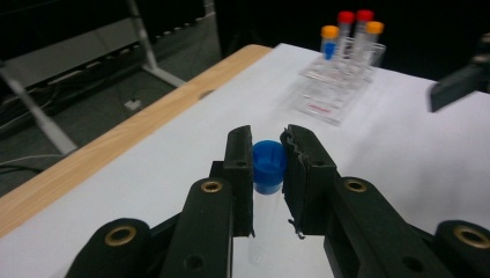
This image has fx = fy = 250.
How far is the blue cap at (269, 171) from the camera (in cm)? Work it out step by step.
Actual size ≈ 2.0 cm
Endpoints: (269, 140), (269, 194)
Apparent size = 194 - 140 = 54 px
Depth = focal length · actual size / apparent size = 250 · 2.0 / 54 = 9.3 cm
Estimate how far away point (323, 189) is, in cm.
7.5
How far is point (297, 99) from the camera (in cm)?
45.7
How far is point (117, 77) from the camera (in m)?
1.821
